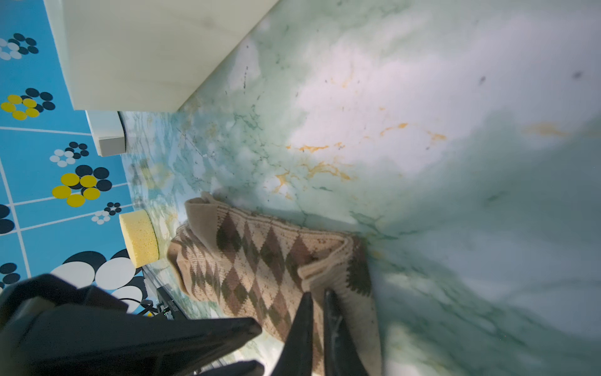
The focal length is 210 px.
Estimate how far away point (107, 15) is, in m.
0.087
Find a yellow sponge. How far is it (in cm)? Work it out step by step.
Location: (138, 239)
Edges: (130, 212), (151, 262)
Size in the image = sqrt((151 - 130)^2 + (262 - 212)^2) = 54 px
Real size: about 9.9 cm
Distance from the camera = focal length * real size / size in the image = 210 * 9.9 / 54 = 38.5 cm
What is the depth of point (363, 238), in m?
0.095
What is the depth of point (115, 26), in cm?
9.2
